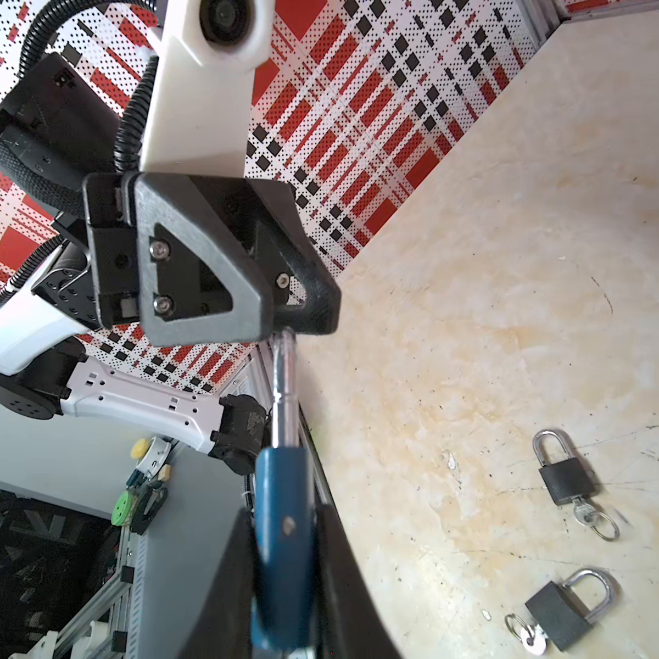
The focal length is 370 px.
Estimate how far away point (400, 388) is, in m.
0.498
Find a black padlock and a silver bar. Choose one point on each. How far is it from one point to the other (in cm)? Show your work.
Black padlock: pixel (565, 476), depth ≈ 31.3 cm
Silver bar: pixel (284, 341), depth ≈ 10.5 cm
Difference across the image ≈ 26.9 cm
Depth difference = 31.3 - 10.5 = 20.8 cm
Distance = √(difference across the image² + depth difference²) = √(26.9² + 20.8²) = 34.0 cm
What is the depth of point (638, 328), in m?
0.333
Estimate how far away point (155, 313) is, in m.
0.156
